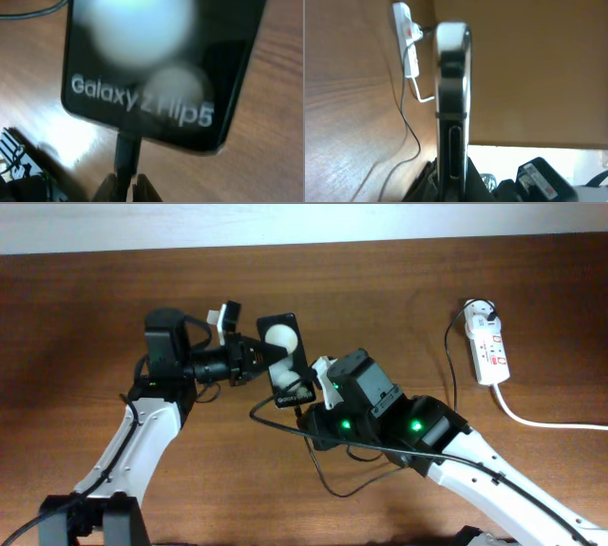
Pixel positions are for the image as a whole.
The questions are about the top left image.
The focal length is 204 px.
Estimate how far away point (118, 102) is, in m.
0.079
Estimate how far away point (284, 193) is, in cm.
22.9
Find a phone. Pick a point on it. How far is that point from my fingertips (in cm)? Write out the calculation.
Where the fingertips would meet: at (128, 183), depth ≈ 9.5 cm
Phone: at (149, 65), depth ≈ 7.2 cm
Forward = object depth - fingertip depth = 7.2 - 9.5 = -2.3 cm
Right of the fingertips ≈ 0.7 cm
Down from the fingertips ≈ -5.0 cm
Total distance = √(forward² + right² + down²) = √((-2.3)² + 0.7² + (-5.0)²) = 5.5 cm
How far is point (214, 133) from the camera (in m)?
0.067
